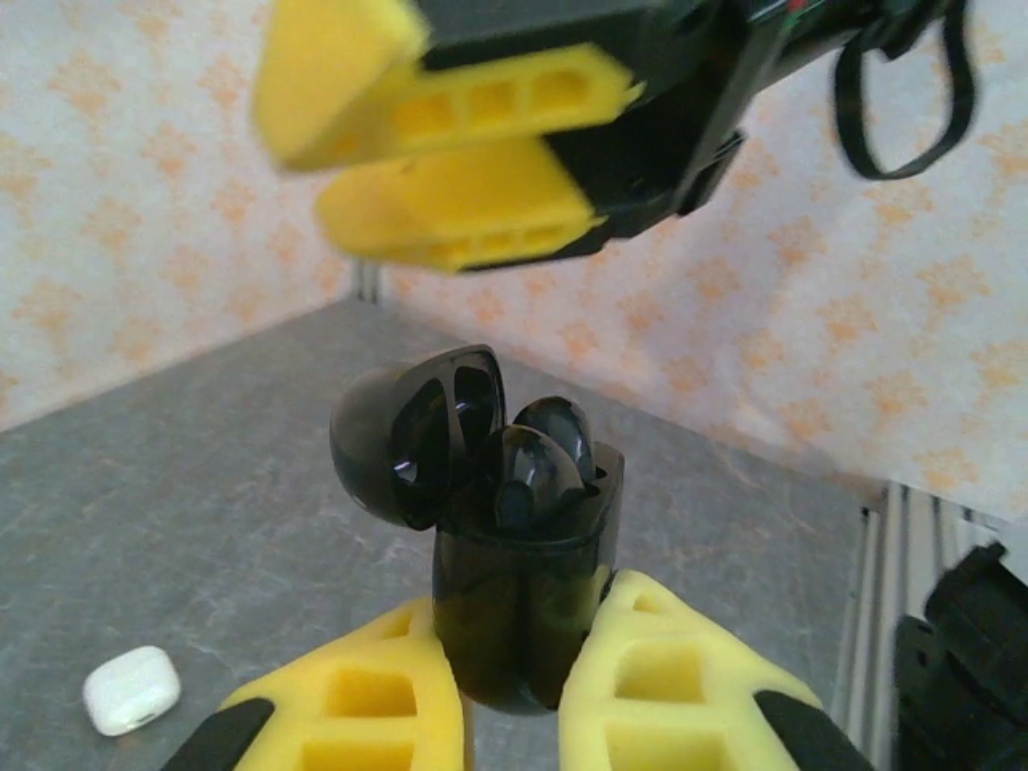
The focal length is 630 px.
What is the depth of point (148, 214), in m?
0.639
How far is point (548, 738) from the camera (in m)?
0.389
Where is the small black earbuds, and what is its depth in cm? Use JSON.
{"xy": [545, 456], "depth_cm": 7.4}
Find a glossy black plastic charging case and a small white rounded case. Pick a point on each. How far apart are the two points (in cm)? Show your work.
Glossy black plastic charging case: at (524, 601), depth ≈ 6.9 cm
Small white rounded case: at (130, 691), depth ≈ 36.2 cm
Gap across the image ≈ 26.7 cm
Depth gap = 36.2 − 6.9 = 29.3 cm
Distance = √(gap across the image² + depth gap²) = √(26.7² + 29.3²) = 39.6 cm
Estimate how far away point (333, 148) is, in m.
0.107
